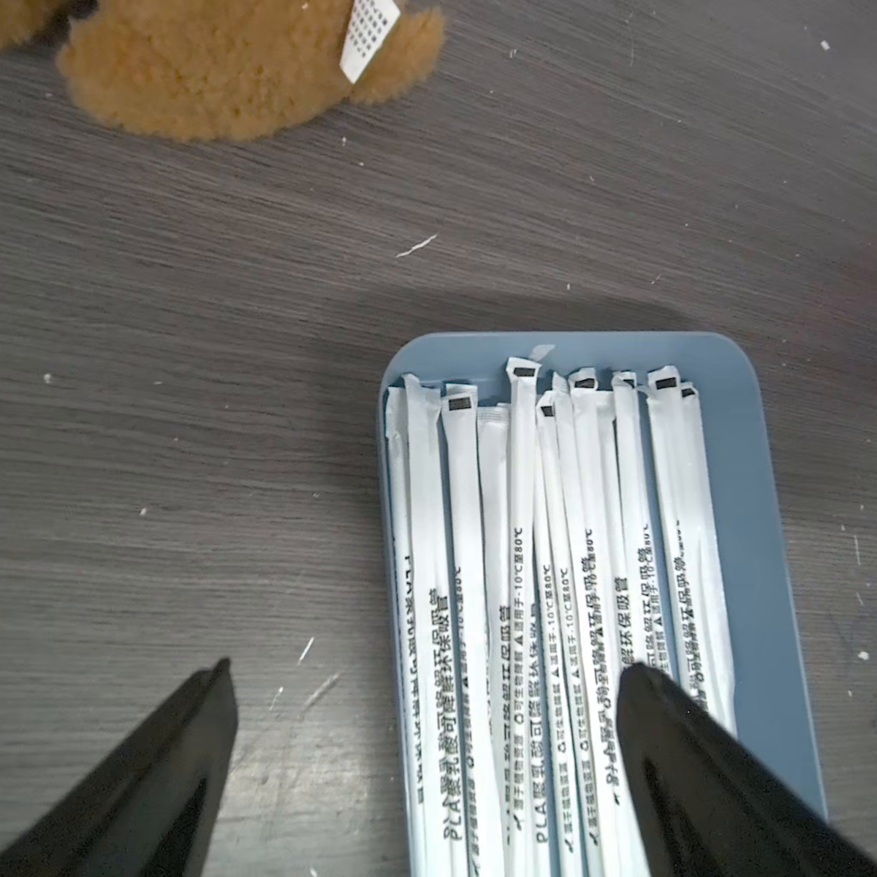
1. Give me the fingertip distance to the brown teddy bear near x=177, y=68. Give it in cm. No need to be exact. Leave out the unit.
20
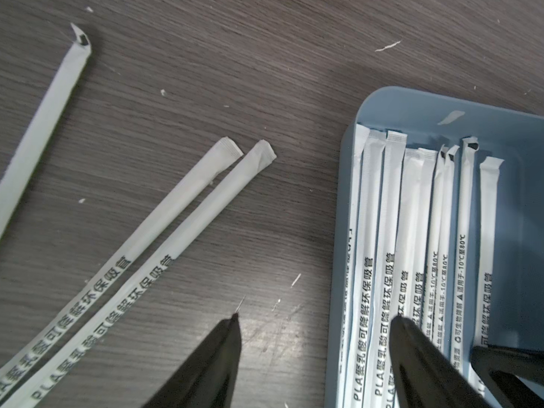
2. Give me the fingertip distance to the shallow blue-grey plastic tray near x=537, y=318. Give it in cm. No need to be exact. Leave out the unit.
21
